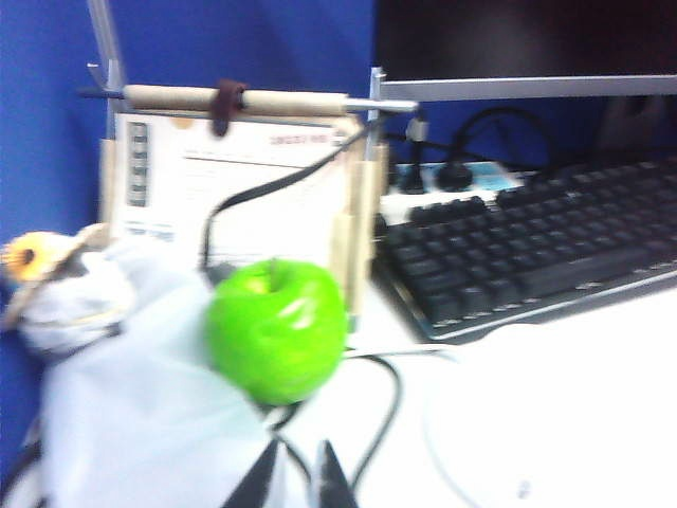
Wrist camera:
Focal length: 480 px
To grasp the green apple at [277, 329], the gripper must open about 7.7 centimeters.
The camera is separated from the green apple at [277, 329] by 24.0 centimeters.
